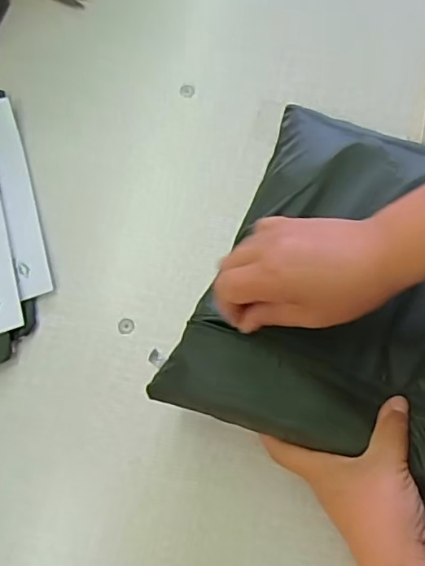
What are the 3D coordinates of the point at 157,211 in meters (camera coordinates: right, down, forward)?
(-0.052, -0.070, 0.515)

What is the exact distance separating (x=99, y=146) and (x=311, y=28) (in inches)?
10.07

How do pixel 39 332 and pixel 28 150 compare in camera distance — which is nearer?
pixel 39 332

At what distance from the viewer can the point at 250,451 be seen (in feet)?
1.439

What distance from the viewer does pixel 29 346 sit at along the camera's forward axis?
1.609 ft

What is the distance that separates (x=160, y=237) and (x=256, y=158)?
122 mm

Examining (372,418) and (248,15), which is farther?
(248,15)

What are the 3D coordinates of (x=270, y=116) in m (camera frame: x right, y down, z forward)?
(0.059, -0.168, 0.527)

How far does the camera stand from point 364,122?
50.7 cm

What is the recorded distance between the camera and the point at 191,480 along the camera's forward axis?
0.439 metres

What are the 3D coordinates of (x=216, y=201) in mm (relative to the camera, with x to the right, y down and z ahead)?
(5, -79, 510)

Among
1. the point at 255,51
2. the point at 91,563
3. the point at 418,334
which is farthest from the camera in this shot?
the point at 255,51

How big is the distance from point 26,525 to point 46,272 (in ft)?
0.707

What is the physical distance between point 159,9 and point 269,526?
51.8cm

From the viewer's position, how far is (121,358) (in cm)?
47.9

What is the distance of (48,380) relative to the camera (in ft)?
1.576

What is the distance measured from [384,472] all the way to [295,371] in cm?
9.0

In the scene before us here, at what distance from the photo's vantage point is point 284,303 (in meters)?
0.336

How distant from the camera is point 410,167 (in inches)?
16.87

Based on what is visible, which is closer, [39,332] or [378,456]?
[378,456]

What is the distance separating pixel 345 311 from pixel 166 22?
0.398 metres

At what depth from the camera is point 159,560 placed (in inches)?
16.81

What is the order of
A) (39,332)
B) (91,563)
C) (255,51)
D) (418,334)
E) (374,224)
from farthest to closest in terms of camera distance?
(255,51)
(39,332)
(91,563)
(418,334)
(374,224)
